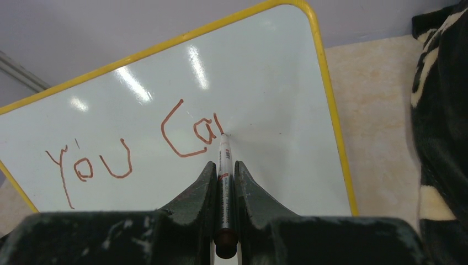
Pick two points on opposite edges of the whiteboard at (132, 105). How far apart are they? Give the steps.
True size ≈ 30.1 cm
Edges: (12, 104), (335, 109)
Size in pixels = √((335 - 12)² + (109 - 104)²) = 323 px
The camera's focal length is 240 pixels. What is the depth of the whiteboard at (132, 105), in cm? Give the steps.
Distance from the camera = focal length · true size / size in pixels = 240 · 30.1 / 323 = 22.4 cm
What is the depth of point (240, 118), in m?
0.210
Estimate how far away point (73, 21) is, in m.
0.503
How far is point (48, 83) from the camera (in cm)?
70.3
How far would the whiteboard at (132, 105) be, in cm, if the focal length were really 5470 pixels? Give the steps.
Distance from the camera = focal length · true size / size in pixels = 5470 · 30.1 / 323 = 509.7 cm
